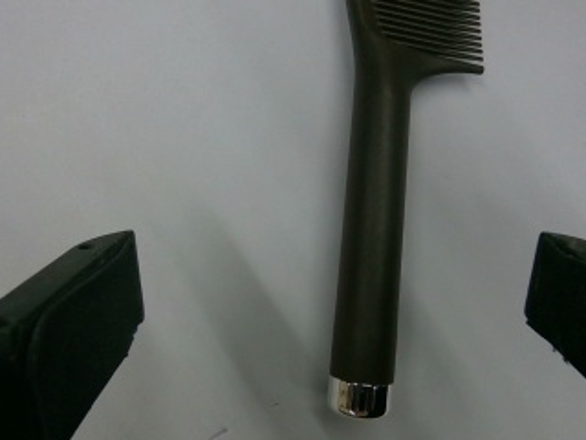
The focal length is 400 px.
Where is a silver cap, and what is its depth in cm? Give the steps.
Position in the image: (358, 396)
Endpoints: (329, 394), (385, 403)
Apparent size = sqrt((385 - 329)**2 + (403 - 394)**2) = 57 px
Actual size ~ 1.6 cm
Depth = focal length * actual size / apparent size = 400 * 1.6 / 57 = 11.2 cm
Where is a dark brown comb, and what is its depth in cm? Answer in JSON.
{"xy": [374, 228], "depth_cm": 11.8}
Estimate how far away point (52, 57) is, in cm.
13.2
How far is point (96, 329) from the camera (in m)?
0.069
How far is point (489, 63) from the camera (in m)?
0.142
